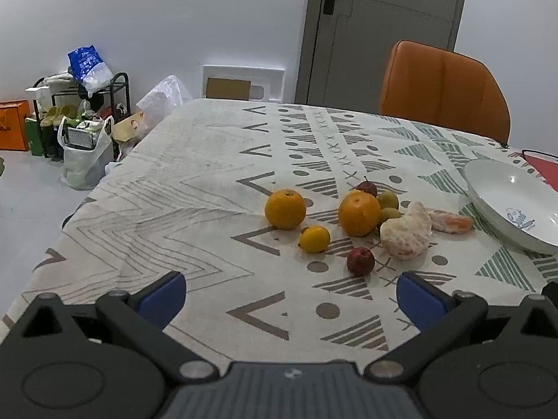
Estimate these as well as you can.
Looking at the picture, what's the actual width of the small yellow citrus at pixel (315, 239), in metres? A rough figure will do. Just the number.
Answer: 0.03
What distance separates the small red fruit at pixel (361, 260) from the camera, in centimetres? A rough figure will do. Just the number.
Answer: 27
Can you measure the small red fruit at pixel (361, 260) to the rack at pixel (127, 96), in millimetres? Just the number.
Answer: 1916
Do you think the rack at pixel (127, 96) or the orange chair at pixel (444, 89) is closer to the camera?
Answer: orange chair
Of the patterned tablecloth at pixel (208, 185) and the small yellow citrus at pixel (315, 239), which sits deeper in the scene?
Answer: patterned tablecloth
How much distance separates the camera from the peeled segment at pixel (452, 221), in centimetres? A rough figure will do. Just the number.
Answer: 33
